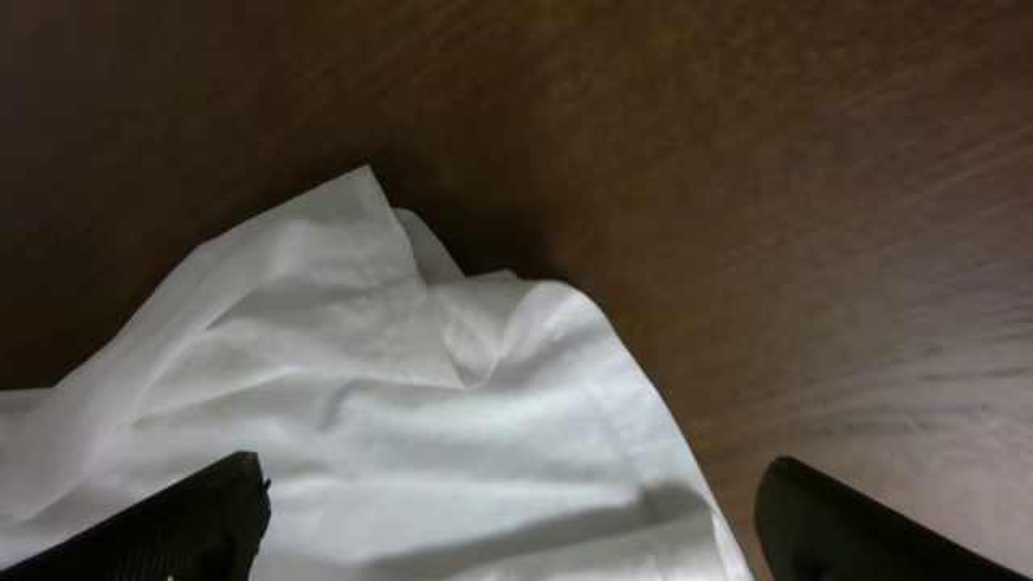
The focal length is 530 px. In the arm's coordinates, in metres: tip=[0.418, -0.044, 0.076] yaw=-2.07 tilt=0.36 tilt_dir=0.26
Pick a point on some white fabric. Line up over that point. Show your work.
White fabric: pixel (436, 396)
Where the gripper would land: (576, 349)
Gap right in the picture ~ -0.051 m
Gap up in the picture ~ -0.022 m
Picture right, in the arm's axes = (cos(yaw), sin(yaw)) = (cos(-2.07), sin(-2.07)) = (-0.479, -0.878)
Picture up, in the arm's axes = (-sin(yaw), cos(yaw)) = (0.878, -0.479)
Move = gap right * picture right + gap up * picture up = -0.051 * (-0.479, -0.878) + (-0.022) * (0.878, -0.479) = (0.005, 0.055) m
New position = tip + move = (0.418, -0.044) + (0.005, 0.055) = (0.423, 0.011) m
Length of the move = sqrt(0.005**2 + 0.055**2) = 0.055 m
Already lined up (within 0.02 m)? 0.055 >= 0.02, so no
